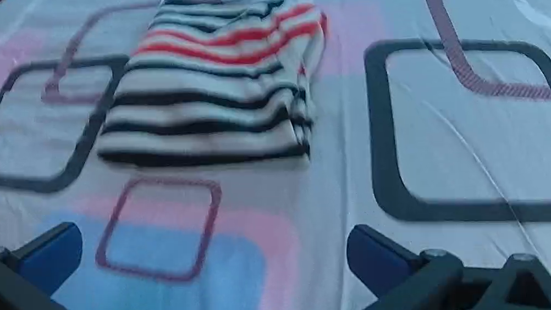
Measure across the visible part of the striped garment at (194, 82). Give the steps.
Physical size ≈ 21.4 cm
Opposite edges: (120, 82), (309, 82)
Size in the image = 309 - 120 = 189 px
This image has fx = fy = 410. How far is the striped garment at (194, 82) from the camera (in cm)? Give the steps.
Distance = focal length · physical size / size in the image = 410 · 21.4 / 189 = 46.4 cm
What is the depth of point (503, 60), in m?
0.406
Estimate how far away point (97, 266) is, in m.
0.366
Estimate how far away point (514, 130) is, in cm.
33.7
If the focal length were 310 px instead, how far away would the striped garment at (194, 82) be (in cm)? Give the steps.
Distance = focal length · physical size / size in the image = 310 · 21.4 / 189 = 35.1 cm
